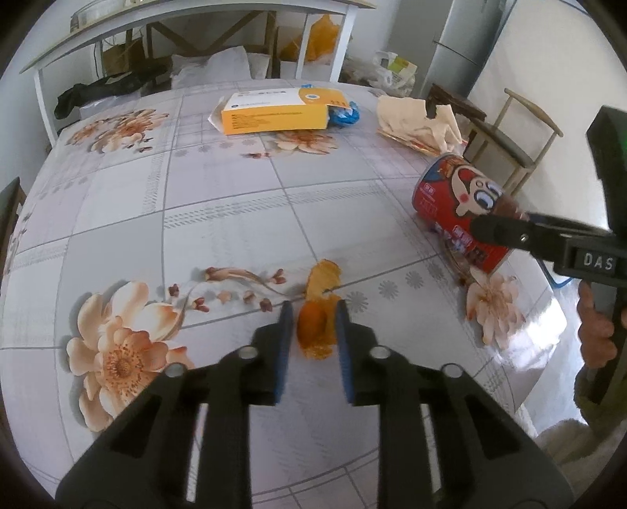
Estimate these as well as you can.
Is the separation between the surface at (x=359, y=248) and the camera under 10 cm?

No.

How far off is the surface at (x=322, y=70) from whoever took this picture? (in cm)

124.0

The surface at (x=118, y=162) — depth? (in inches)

7.3

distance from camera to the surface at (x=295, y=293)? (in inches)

5.5

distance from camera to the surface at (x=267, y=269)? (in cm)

14.6

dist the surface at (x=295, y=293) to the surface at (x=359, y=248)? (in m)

0.059

